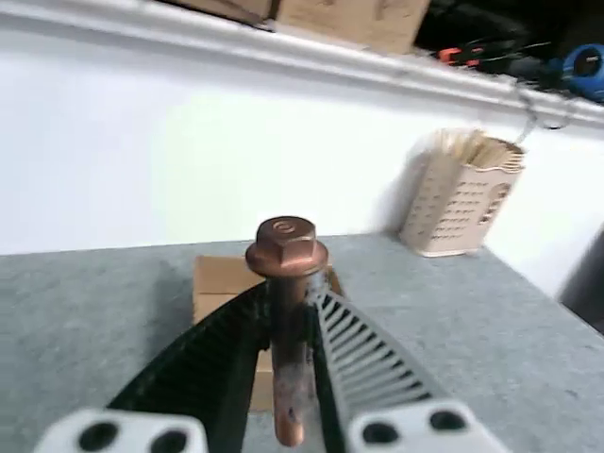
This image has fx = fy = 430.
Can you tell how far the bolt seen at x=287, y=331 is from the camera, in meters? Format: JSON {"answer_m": 0.114}
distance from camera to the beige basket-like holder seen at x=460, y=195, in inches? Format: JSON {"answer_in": 24.7}
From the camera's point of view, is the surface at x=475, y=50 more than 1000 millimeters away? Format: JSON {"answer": false}
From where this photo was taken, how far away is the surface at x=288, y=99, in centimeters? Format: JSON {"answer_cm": 50.8}
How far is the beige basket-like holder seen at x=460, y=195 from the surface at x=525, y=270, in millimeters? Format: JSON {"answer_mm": 477}
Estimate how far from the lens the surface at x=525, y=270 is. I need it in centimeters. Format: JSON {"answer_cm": 98.5}
